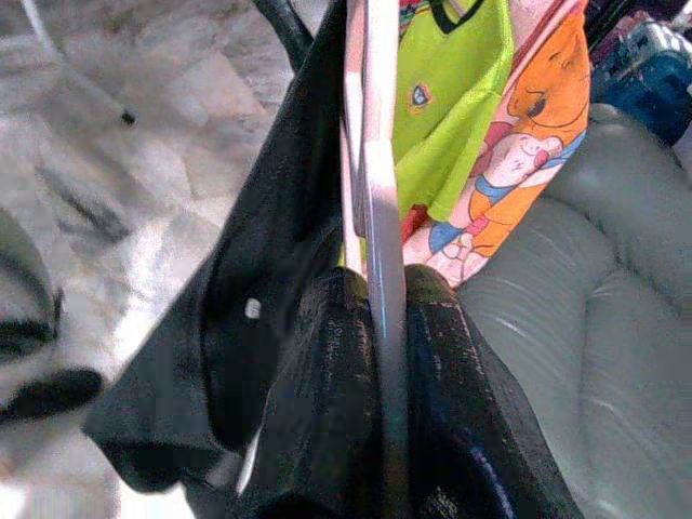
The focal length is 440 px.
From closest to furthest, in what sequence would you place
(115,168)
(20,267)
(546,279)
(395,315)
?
(395,315)
(20,267)
(546,279)
(115,168)

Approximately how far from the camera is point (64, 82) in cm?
112.1

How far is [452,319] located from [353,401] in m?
0.02

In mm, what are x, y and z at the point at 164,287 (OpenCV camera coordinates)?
(-361, 66, 866)

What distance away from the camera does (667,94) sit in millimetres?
987

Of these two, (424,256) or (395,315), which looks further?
(424,256)

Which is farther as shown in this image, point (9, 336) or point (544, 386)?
point (544, 386)

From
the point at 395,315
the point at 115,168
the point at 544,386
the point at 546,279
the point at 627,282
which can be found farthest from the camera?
the point at 115,168

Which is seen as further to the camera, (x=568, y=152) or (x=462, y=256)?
(x=462, y=256)

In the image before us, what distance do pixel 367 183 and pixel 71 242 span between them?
94.8cm

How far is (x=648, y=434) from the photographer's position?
23.47 inches

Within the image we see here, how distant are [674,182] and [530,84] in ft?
1.51

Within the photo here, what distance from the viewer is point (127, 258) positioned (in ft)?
2.87

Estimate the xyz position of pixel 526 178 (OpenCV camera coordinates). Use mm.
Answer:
(257, -107, 617)

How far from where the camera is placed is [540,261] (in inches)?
27.63

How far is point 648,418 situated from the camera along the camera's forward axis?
0.61m

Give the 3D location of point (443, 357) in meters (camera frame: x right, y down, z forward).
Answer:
(0.014, 0.015, 0.062)

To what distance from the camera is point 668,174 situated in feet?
2.77

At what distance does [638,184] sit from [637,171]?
0.03 meters

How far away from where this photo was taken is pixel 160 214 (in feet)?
3.18

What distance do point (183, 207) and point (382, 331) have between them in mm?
1018

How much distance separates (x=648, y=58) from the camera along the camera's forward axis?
100.6cm

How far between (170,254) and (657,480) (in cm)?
89.9
